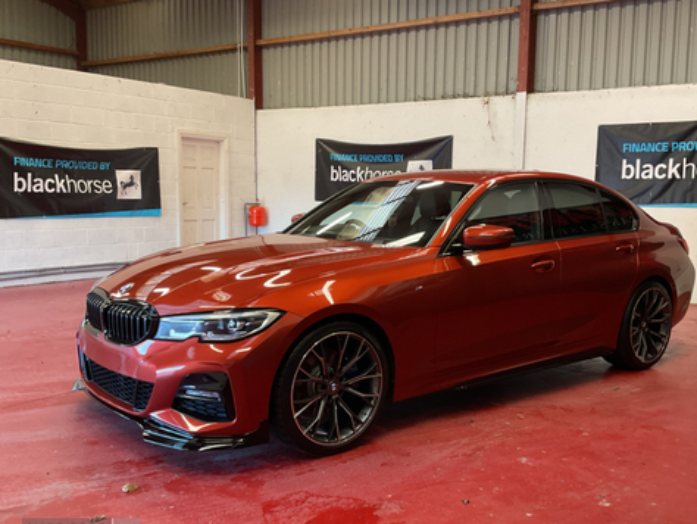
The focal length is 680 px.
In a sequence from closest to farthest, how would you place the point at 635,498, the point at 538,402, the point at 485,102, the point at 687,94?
the point at 635,498, the point at 538,402, the point at 687,94, the point at 485,102

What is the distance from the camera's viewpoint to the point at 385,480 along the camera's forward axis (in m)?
3.09

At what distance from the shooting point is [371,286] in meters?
3.35

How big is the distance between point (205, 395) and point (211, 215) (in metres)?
9.04

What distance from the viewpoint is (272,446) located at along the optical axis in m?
3.53

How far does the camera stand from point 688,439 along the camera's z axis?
3633mm

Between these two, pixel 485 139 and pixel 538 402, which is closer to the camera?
pixel 538 402

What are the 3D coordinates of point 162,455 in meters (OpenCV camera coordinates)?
(-0.92, 0.96, 3.40)

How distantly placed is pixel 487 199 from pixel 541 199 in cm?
49

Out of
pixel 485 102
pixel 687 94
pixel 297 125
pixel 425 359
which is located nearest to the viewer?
pixel 425 359

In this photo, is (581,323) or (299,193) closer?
(581,323)

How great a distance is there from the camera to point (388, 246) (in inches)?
147

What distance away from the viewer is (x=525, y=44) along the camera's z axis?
9.35 m

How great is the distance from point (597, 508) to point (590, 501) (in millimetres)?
70

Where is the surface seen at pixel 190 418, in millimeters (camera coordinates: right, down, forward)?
(-700, 696, 3043)

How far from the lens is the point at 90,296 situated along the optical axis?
12.3 feet

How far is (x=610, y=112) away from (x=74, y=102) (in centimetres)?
719

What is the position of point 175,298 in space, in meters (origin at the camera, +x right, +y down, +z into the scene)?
(-0.79, 0.17, 3.17)

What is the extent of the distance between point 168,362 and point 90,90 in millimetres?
7773

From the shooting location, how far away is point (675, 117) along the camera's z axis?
830 centimetres

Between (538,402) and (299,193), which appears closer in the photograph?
(538,402)

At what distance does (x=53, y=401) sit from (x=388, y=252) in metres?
2.31

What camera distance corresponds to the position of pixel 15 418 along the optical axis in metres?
3.95
